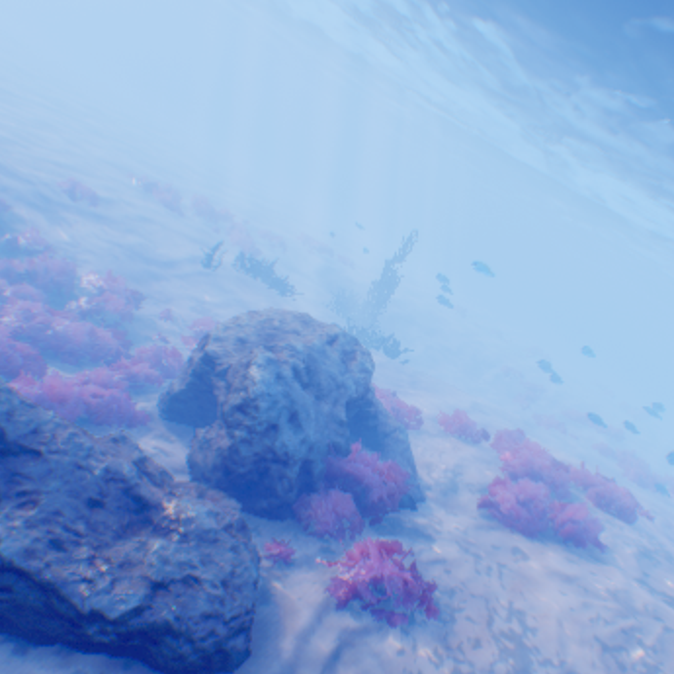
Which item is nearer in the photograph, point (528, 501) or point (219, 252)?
point (528, 501)

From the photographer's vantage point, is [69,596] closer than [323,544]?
Yes

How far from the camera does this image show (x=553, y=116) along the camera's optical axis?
30.7 meters

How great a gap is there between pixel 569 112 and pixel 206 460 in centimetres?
2598

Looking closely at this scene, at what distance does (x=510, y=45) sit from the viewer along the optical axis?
24660 mm

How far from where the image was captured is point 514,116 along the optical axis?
118ft

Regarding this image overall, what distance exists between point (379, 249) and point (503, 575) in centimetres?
5314

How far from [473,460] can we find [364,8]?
27.5m

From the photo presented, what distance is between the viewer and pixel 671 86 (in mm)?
18948

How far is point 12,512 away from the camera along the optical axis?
6.51m

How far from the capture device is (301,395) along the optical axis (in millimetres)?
9943

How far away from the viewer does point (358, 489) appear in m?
10.5

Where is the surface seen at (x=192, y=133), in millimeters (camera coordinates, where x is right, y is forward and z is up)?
(-13857, 64060, 19980)

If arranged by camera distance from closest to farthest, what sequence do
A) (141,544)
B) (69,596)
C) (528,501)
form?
1. (69,596)
2. (141,544)
3. (528,501)

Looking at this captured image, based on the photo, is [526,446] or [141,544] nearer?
[141,544]

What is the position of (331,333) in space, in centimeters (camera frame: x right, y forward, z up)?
(-5, 1217, 6)

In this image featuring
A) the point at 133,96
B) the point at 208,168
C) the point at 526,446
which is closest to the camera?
the point at 526,446

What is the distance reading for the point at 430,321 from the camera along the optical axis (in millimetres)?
39257

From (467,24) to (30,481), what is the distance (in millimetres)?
24968

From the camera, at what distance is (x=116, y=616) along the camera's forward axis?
19.8 feet

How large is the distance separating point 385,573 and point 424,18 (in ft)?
88.5

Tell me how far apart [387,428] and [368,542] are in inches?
190

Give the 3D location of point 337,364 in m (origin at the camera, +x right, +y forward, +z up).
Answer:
(0.06, 11.56, -0.52)
